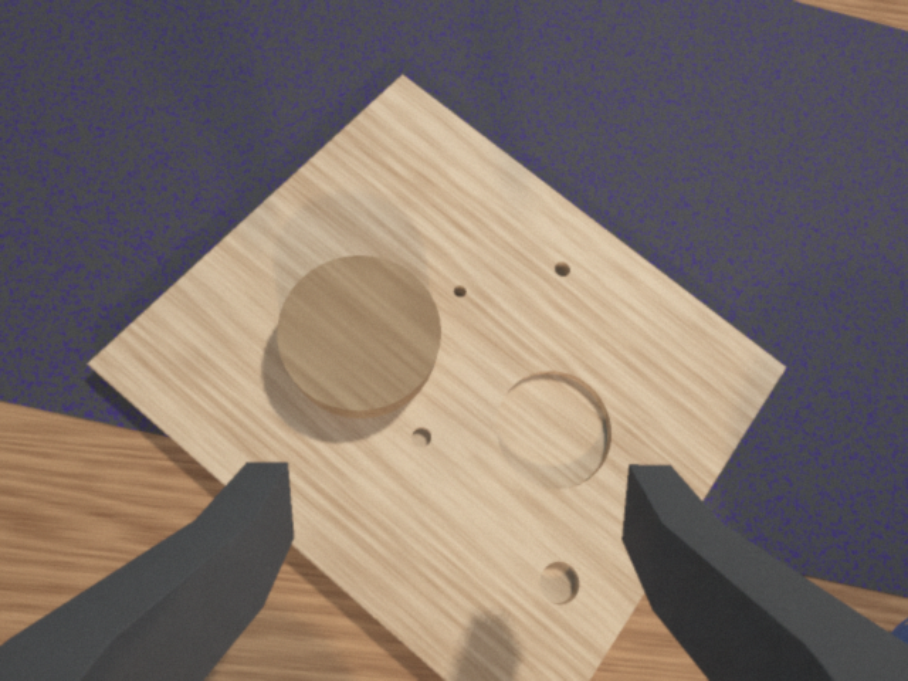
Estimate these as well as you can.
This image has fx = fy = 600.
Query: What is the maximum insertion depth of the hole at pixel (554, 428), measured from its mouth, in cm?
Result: 0.5
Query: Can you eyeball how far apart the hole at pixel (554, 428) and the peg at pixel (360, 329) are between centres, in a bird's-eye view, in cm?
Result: 7.5
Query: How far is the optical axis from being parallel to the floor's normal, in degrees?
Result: 18
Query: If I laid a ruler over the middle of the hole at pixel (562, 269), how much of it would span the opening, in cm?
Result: 0.6
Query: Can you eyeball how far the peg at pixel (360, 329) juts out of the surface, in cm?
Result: 1.6
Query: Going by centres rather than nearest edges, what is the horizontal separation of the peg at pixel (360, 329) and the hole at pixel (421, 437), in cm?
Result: 3.9
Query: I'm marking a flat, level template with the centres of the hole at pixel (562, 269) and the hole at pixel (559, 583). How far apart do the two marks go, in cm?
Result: 11.2
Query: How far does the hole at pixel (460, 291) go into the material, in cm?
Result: 0.7
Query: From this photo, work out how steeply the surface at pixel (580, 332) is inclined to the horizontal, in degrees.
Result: 0
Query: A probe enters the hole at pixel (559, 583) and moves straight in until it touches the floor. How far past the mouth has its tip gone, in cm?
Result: 0.5
